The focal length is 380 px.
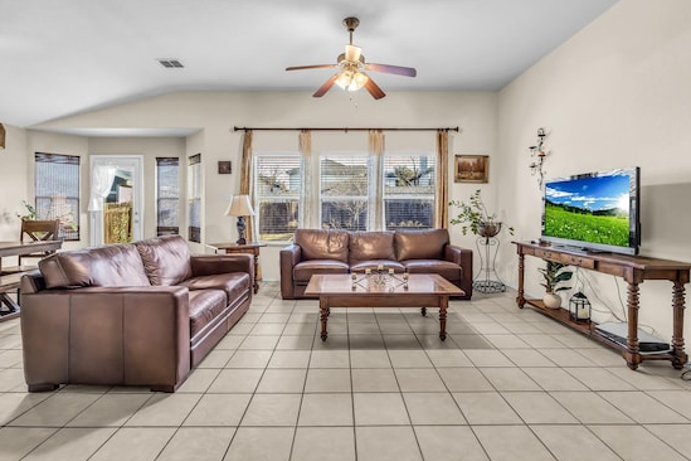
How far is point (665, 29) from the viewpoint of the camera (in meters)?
2.86

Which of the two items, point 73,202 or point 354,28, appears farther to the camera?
point 73,202

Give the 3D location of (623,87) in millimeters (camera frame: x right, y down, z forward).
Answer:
(2433, -1250, 3290)

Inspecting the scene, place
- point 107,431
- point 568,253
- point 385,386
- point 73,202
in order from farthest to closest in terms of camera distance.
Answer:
point 73,202 → point 568,253 → point 385,386 → point 107,431

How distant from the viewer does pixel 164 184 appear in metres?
6.76

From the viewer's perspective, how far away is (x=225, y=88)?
5628mm

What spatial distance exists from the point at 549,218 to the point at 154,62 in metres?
4.85

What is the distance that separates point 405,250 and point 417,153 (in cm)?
163

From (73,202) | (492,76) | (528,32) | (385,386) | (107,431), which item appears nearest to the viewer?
(107,431)

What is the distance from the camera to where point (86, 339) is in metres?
2.38

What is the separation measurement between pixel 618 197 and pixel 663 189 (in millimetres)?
317

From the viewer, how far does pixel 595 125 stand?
3660 millimetres

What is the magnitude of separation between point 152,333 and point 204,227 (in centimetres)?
377

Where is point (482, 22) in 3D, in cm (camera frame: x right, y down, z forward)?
(134, -203, 368)

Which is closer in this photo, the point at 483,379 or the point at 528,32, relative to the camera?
the point at 483,379

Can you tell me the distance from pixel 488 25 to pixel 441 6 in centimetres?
67

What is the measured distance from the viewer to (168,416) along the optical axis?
2.11 meters

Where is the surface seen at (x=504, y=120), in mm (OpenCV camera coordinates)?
(2354, -1636, 5611)

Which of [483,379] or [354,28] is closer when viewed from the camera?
[483,379]

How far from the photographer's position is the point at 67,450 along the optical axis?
182 centimetres

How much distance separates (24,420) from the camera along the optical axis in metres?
2.08

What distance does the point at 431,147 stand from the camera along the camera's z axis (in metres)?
5.81

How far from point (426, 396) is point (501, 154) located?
4.40 meters
